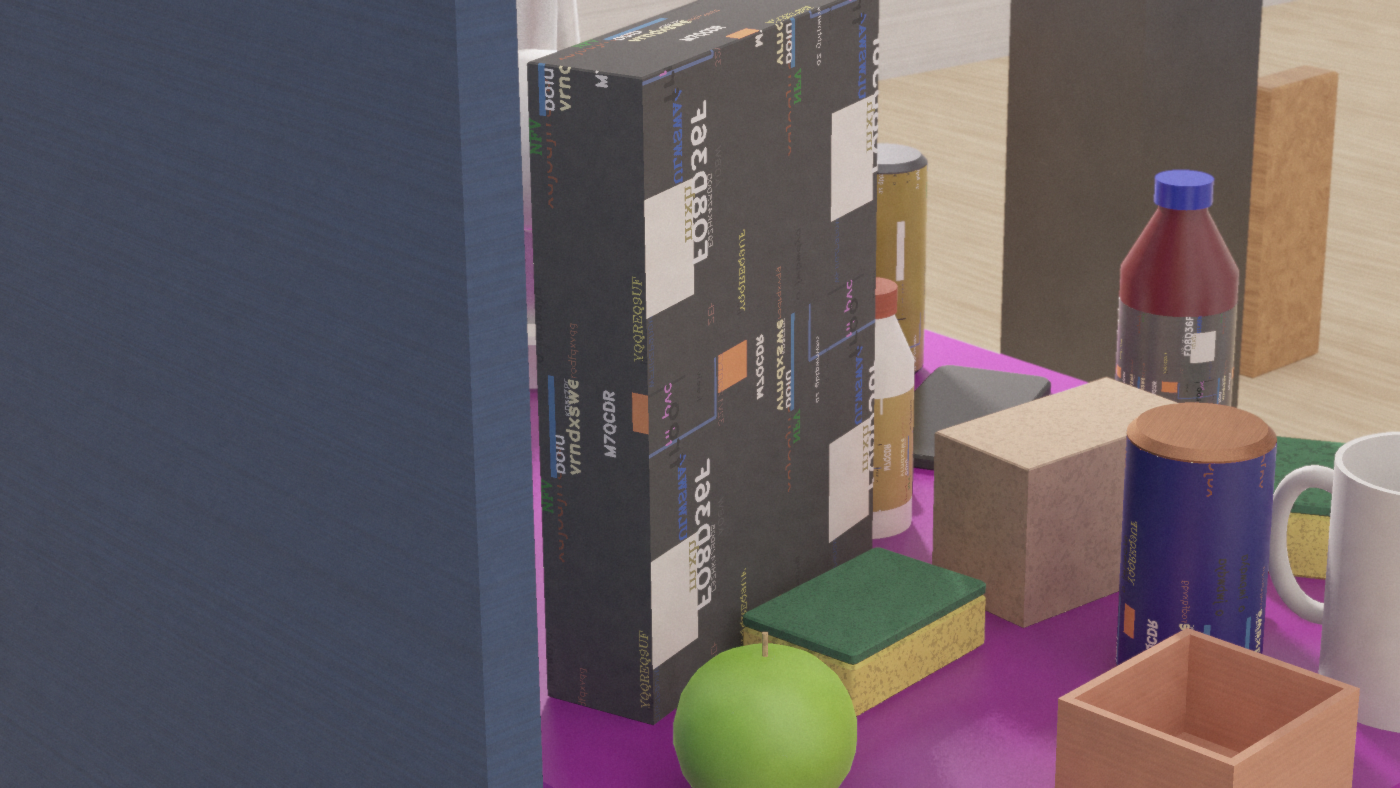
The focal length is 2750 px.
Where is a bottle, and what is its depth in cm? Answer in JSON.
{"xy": [1179, 299], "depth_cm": 143.0}
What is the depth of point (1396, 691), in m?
1.20
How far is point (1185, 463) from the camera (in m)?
1.19
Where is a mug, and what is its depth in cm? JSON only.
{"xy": [1353, 571], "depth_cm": 119.8}
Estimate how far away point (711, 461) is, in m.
1.22
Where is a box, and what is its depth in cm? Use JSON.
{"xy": [1037, 499], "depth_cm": 129.0}
